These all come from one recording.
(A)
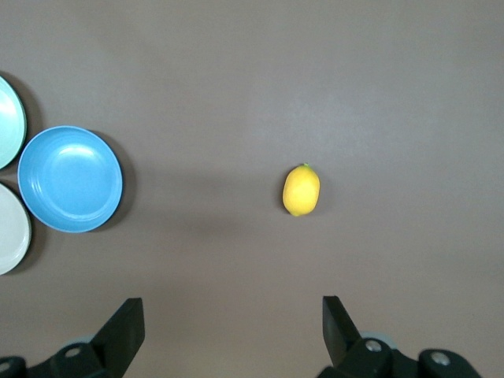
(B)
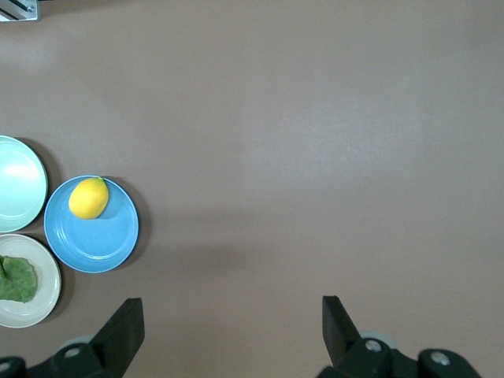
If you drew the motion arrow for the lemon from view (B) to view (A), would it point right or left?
right
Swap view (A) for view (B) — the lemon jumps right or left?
left
